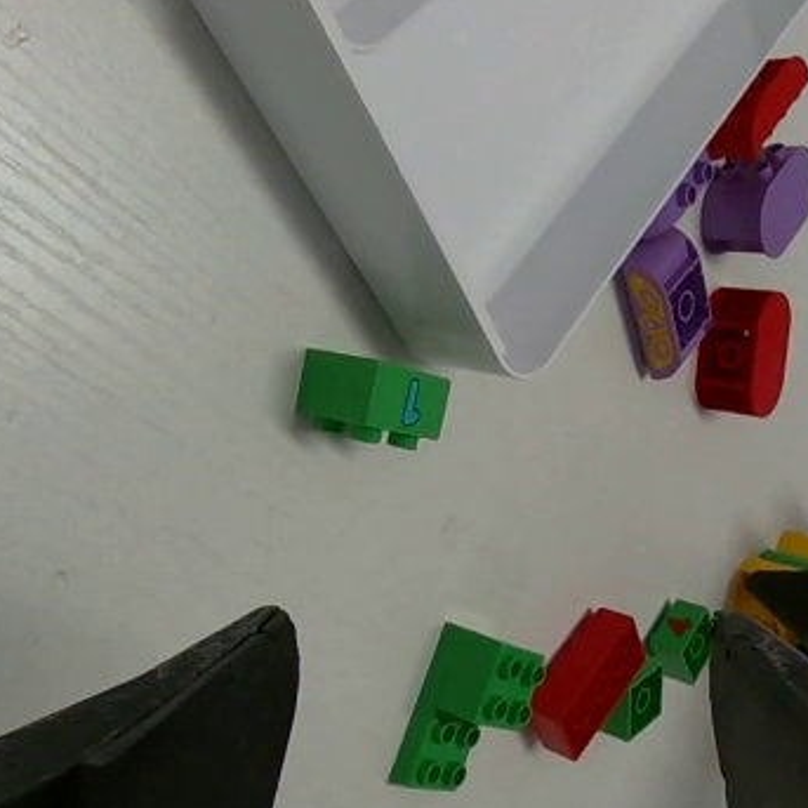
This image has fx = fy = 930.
From the gripper's fingertips, is the white tray at column 491, row 116 at most 18 centimeters away in a straight line? Reply YES or NO.
NO
Image-space vertical direction needed to move the green square brick at column 491, row 677 onto the white tray at column 491, row 116: up or down?
up
Relative to the green square brick at column 491, row 677, is the gripper on the left side? Reply YES or NO.
NO
Does forward motion of 20 centimeters put the gripper's fingertips on the near side of the point level with the green square brick at column 491, row 677? Reply YES or NO.
NO
